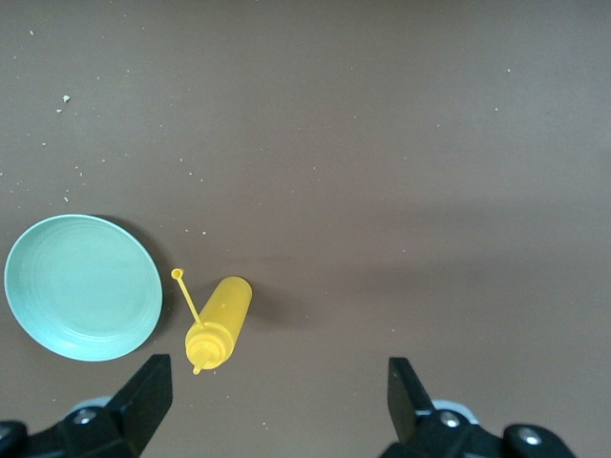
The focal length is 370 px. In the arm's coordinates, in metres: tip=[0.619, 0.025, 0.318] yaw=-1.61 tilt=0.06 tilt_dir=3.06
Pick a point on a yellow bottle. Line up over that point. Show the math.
Yellow bottle: pixel (211, 339)
Going straight down, the gripper lands at: (297, 232)
Gap right in the picture ≈ -0.079 m
Gap up in the picture ≈ -0.074 m
Picture right, in the arm's axes = (cos(yaw), sin(yaw)) = (cos(-1.61), sin(-1.61)) = (-0.039, -0.999)
Picture up, in the arm's axes = (-sin(yaw), cos(yaw)) = (0.999, -0.039)
Move = gap right × picture right + gap up × picture up = -0.079 × (-0.039, -0.999) + (-0.074) × (0.999, -0.039) = (-0.071, 0.082) m
Target = tip + move = (0.619, 0.025) + (-0.071, 0.082) = (0.548, 0.107) m
Distance to move = √((-0.071)² + 0.082²) = 0.108 m
Already lined up (within 0.02 m)? 0.108 ≥ 0.02, so no
